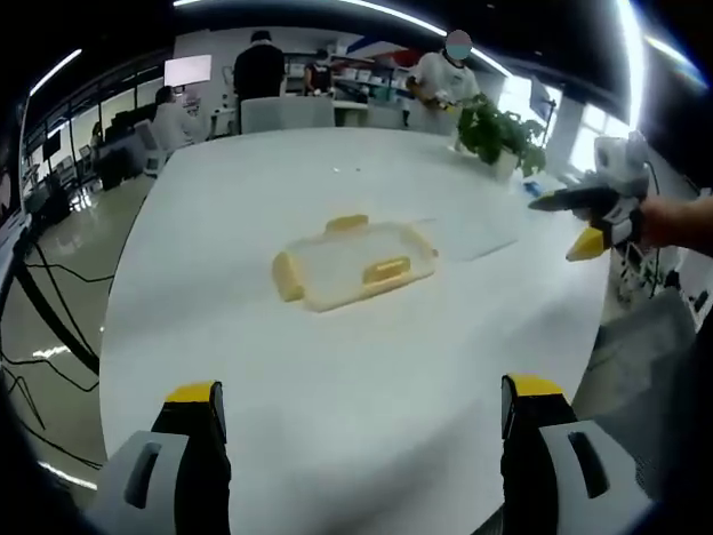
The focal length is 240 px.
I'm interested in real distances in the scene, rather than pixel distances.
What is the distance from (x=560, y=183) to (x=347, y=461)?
1973mm

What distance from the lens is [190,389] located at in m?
0.081

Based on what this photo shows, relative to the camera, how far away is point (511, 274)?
0.315 meters

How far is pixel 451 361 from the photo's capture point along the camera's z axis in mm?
204

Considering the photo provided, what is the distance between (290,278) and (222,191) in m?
0.304

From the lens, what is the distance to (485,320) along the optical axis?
244 millimetres

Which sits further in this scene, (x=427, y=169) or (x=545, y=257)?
(x=427, y=169)

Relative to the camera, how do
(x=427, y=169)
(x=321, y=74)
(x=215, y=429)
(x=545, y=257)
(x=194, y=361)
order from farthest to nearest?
(x=321, y=74) → (x=427, y=169) → (x=545, y=257) → (x=194, y=361) → (x=215, y=429)

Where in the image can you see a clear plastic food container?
[353, 264]

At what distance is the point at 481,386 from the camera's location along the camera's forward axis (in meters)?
0.183

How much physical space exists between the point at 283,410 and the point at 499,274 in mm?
323

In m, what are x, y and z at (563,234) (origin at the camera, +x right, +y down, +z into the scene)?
(0.573, -0.092, 0.483)

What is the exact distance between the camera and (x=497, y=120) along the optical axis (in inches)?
23.60

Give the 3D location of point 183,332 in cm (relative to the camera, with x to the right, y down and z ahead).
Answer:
(-17.2, 6.3, 18.9)

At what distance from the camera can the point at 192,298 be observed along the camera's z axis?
22.1 centimetres

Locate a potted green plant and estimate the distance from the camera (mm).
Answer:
(493,133), 631 mm

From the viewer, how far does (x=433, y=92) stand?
1207mm

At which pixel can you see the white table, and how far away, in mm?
(333, 373), 187 mm

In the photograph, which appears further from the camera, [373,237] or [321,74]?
[321,74]

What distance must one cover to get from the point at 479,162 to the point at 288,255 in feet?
3.134
